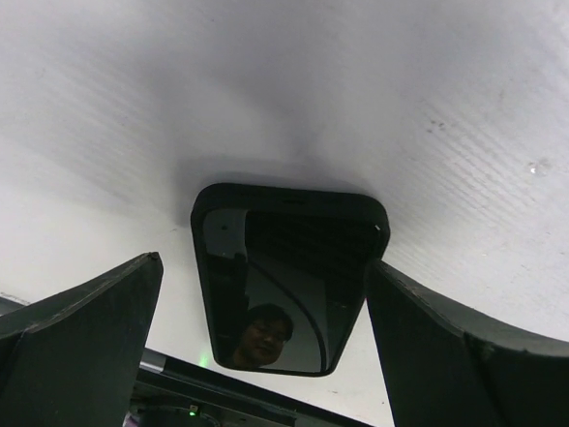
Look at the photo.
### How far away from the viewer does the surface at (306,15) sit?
101 mm.

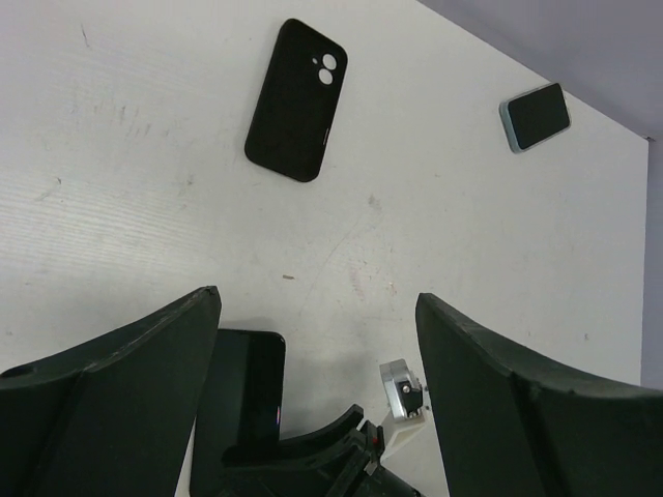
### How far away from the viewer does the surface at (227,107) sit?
371 mm.

